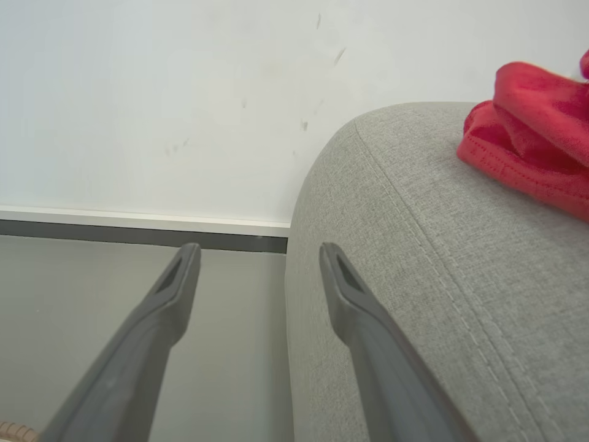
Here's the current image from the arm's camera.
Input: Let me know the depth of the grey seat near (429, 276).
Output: Looks like 13.3cm.
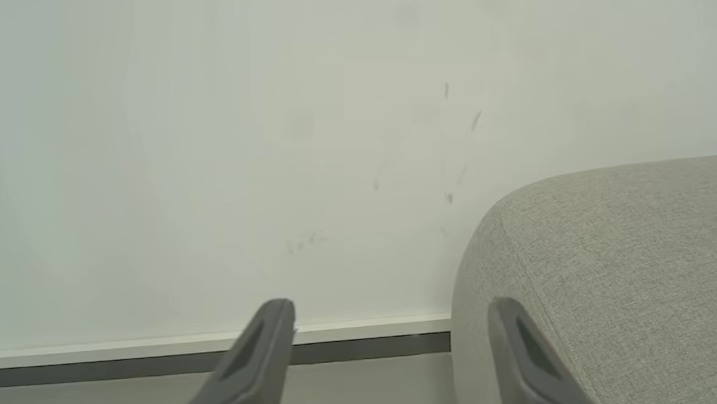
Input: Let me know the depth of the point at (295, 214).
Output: Looks like 61.6cm.
